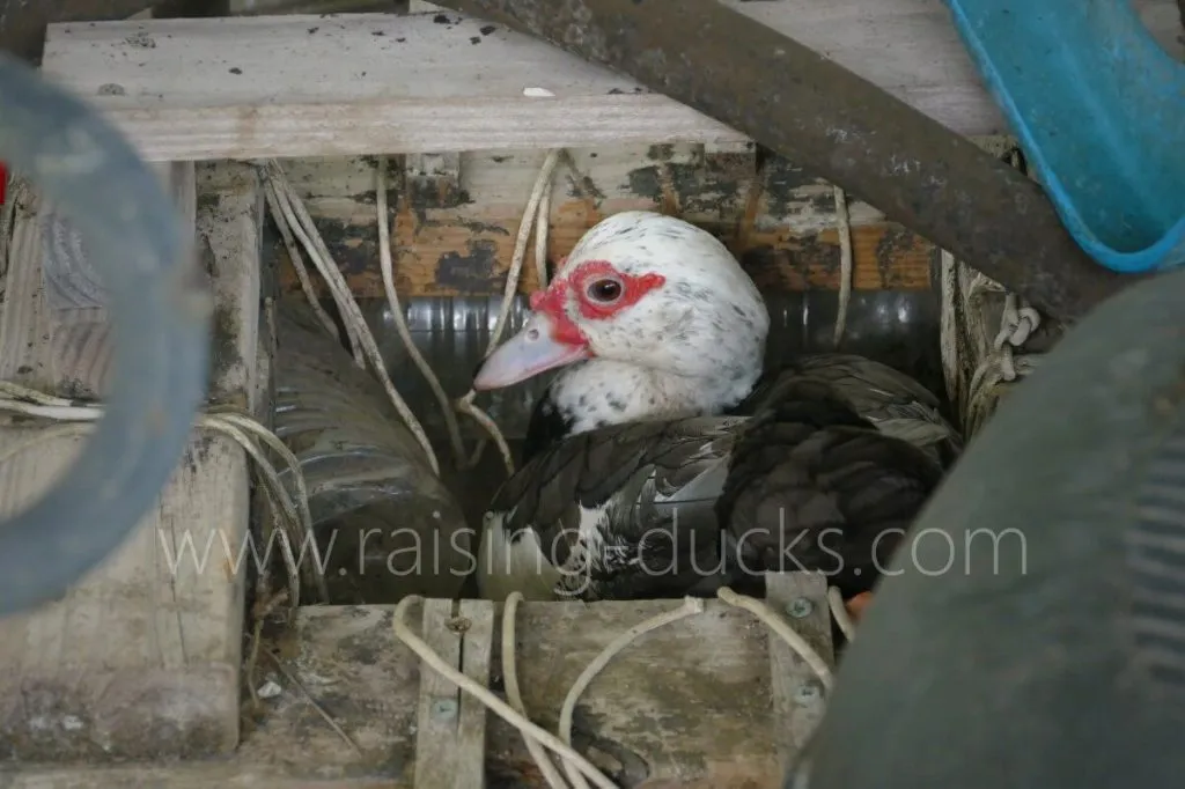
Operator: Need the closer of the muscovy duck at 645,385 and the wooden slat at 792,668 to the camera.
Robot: The wooden slat.
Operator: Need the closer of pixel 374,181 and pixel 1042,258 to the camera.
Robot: Pixel 1042,258.
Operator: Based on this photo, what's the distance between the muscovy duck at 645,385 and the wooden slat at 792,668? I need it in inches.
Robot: 11 inches.
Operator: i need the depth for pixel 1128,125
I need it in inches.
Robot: 31 inches.
